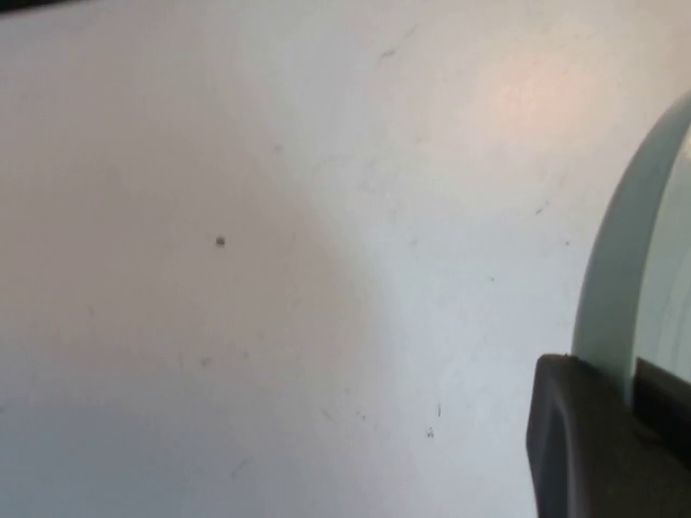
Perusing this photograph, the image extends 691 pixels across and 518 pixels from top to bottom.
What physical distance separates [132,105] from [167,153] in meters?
0.02

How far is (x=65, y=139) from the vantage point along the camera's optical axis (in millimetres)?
249

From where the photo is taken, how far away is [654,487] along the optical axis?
0.237 feet

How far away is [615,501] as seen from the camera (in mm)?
69

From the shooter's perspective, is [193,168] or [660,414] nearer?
[660,414]

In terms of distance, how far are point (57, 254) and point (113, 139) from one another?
0.05 metres

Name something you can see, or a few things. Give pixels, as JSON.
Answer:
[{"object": "plain white table", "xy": [163, 357]}]

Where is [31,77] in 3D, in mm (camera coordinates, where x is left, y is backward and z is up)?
(118, -247, 70)

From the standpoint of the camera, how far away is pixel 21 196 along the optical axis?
0.785ft

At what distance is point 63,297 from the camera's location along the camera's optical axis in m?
0.24

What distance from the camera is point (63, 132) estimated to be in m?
0.25

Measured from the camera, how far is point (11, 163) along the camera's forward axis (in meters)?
0.24

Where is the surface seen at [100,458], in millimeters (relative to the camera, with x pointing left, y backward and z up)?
(88, -235, -68)

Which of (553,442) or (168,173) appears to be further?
(168,173)

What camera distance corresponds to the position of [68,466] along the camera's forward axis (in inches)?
9.08

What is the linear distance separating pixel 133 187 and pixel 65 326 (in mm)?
58

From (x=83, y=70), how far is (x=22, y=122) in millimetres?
31
